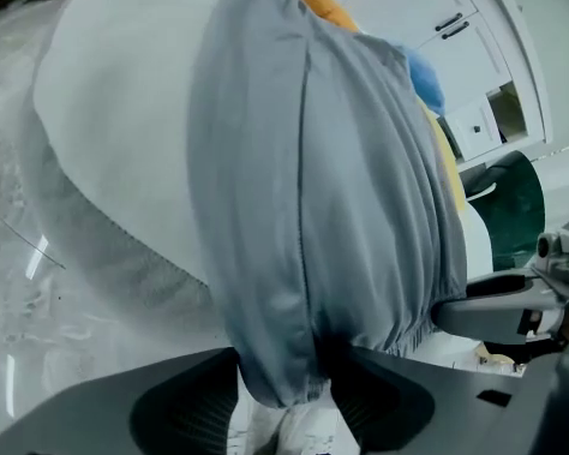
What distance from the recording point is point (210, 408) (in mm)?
50

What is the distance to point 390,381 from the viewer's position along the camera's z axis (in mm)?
41

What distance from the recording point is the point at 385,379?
0.043m

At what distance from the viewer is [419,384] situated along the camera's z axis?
0.115ft

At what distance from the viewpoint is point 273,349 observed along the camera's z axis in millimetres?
73

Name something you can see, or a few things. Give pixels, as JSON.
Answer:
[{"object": "shorts", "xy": [303, 190]}]

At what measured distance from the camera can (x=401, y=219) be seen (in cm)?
9.9
